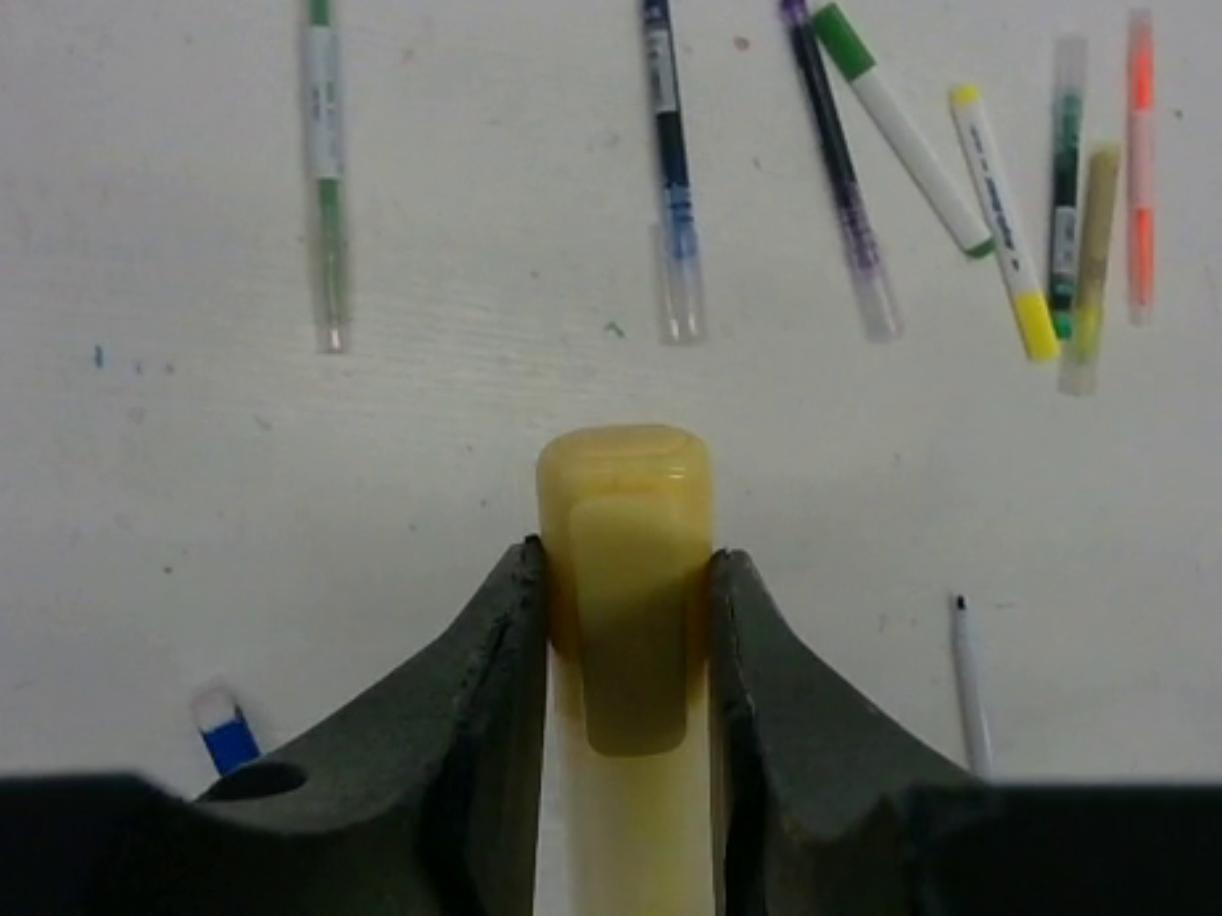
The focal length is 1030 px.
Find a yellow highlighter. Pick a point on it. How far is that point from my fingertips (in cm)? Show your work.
Where the fingertips would meet: pixel (648, 571), depth ≈ 14.8 cm
Yellow highlighter: pixel (985, 162), depth ≈ 44.2 cm
Ahead = object depth - fingertip depth = 44.2 - 14.8 = 29.4 cm
Right of the fingertips ≈ 12.9 cm
Down from the fingertips ≈ -12.7 cm
Straight-line distance = √(ahead² + right² + down²) = √(29.4² + 12.9² + (-12.7)²) = 34.5 cm
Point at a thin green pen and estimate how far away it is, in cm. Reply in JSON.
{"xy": [323, 75], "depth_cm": 32.0}
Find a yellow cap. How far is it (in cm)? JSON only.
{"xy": [1033, 312], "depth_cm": 44.6}
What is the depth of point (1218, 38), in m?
0.52
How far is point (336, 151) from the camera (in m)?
0.32
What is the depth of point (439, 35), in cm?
34.4
